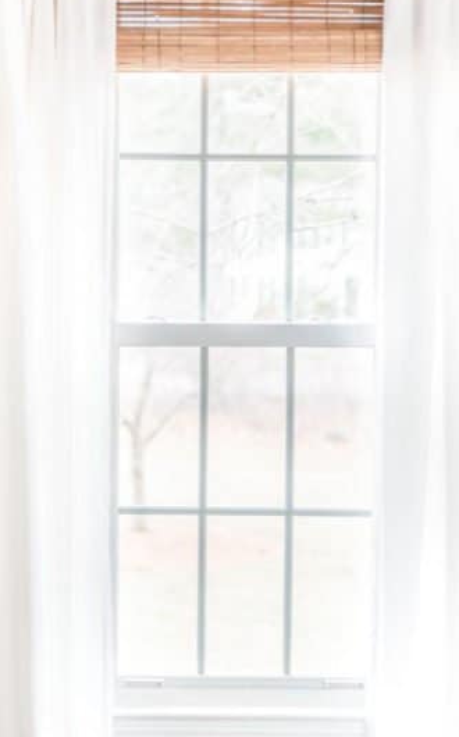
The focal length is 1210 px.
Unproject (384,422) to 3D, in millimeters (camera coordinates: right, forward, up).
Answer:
(336, 2617, -116)

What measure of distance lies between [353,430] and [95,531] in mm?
661

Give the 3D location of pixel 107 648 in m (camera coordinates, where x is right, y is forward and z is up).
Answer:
(-0.26, 2.60, -0.61)

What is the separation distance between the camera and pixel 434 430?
256 cm

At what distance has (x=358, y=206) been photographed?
9.23ft

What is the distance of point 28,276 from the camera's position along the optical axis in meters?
2.56

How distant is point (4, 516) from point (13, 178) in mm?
722

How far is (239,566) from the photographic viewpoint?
2.85m

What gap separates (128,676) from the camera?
2.82 metres

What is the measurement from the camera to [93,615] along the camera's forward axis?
2.60 metres

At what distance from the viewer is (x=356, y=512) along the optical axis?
9.30 ft

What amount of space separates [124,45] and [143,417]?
833mm

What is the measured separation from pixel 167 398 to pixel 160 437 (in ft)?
0.31

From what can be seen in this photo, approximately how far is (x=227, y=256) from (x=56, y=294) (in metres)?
0.43

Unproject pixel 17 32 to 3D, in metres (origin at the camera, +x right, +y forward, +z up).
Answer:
(-0.45, 2.59, 0.70)

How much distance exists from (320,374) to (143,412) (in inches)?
16.6

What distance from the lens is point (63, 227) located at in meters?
2.59

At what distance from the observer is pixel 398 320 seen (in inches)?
103
